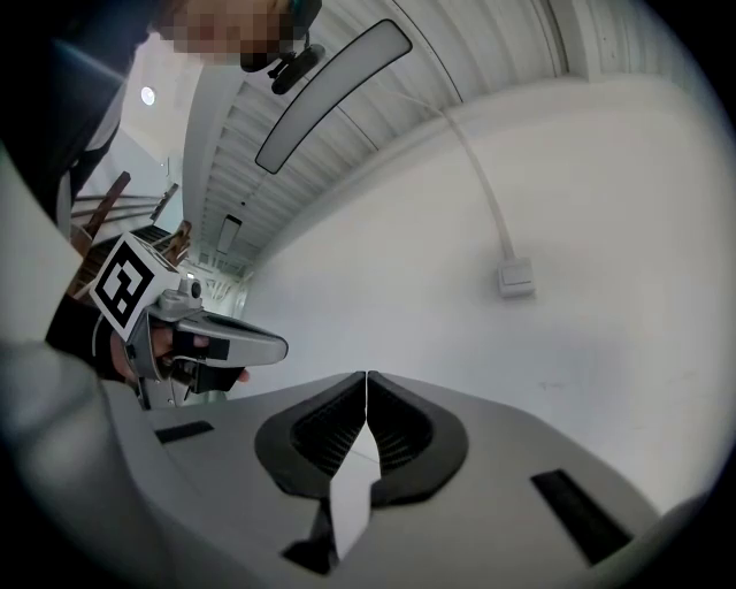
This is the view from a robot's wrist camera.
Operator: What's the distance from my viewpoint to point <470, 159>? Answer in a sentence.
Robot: Measured from the camera, point <470, 159> is 22.2in away.
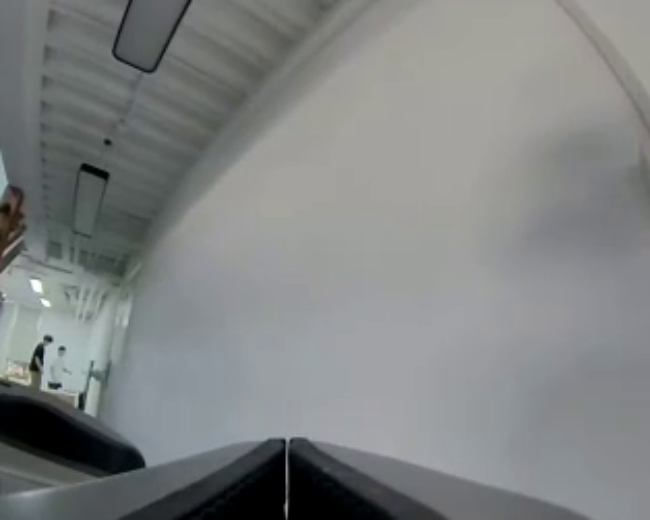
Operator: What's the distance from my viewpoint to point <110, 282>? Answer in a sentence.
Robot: Measured from the camera, point <110, 282> is 143.2in away.
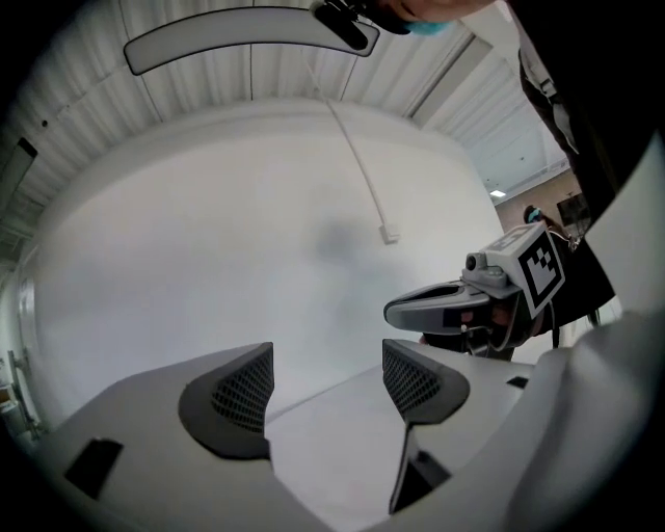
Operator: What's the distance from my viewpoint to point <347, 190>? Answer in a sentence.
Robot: Measured from the camera, point <347, 190> is 29.5in away.
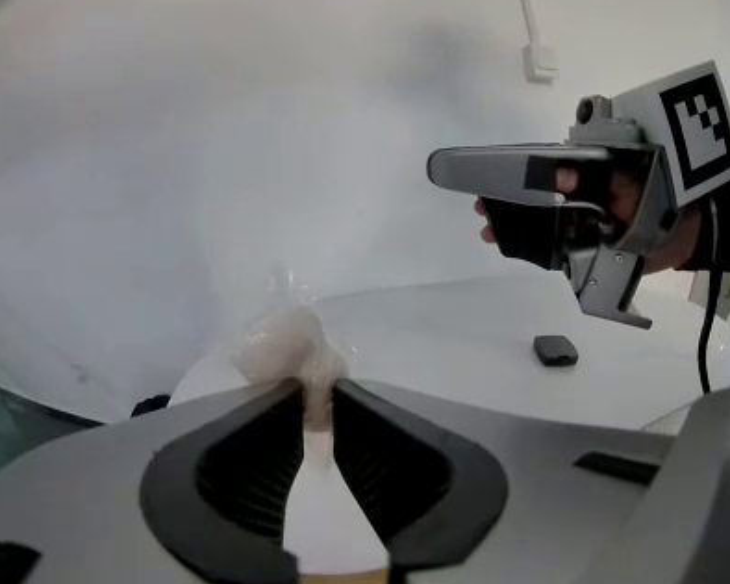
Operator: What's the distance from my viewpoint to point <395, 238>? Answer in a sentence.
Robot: Measured from the camera, point <395, 238> is 27.9in away.
